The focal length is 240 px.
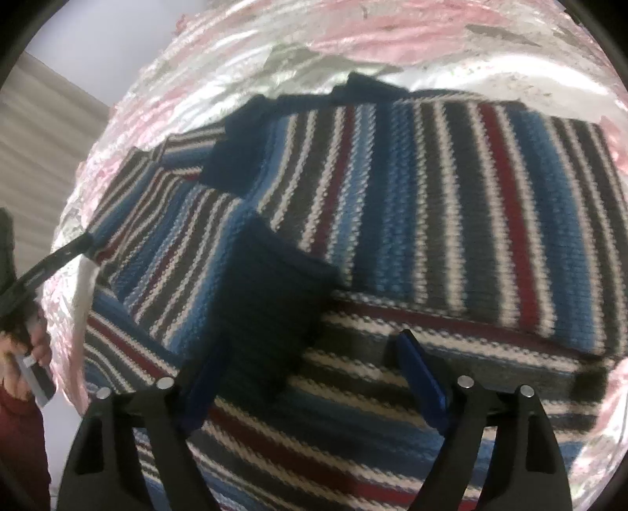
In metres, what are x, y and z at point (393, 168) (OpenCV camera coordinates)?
(0.051, -0.063, 0.139)

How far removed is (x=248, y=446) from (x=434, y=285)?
147mm

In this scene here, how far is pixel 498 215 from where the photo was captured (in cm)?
10.1

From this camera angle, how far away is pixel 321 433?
111 millimetres

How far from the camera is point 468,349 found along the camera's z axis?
9.7cm

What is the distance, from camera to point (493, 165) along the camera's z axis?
10.6 centimetres

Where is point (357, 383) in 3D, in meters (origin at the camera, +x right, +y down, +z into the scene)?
(0.023, 0.061, 0.115)

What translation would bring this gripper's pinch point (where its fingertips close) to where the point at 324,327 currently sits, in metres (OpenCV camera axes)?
(0.005, -0.002, 0.005)

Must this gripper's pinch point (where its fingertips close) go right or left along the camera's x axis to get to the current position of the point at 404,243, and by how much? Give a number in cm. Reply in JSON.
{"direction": "right", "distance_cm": 4.8}

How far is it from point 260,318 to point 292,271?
0.106 feet

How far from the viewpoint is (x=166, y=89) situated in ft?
1.19

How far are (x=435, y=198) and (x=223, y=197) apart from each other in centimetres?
14.9

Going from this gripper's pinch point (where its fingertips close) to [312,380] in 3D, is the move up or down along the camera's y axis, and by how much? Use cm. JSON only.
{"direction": "down", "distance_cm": 2.7}

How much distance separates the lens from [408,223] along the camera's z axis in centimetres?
12.6

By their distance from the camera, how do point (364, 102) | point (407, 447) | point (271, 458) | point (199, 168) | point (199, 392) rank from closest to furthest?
1. point (199, 392)
2. point (407, 447)
3. point (271, 458)
4. point (364, 102)
5. point (199, 168)

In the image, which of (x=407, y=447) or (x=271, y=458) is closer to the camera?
(x=407, y=447)

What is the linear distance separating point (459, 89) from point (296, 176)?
0.17 metres

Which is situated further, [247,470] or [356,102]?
[356,102]

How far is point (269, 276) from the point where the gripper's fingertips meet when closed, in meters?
0.04

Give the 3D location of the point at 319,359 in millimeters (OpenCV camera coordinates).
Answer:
(3, 51, 128)

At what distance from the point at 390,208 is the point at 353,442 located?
0.13 m

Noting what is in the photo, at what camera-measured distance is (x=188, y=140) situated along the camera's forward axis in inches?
9.74

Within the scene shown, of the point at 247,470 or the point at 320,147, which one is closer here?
the point at 247,470

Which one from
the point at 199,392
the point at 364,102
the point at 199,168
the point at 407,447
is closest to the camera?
the point at 199,392

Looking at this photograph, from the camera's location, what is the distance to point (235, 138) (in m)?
0.21

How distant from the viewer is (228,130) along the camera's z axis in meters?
0.23

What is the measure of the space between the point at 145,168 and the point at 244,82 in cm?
18.1
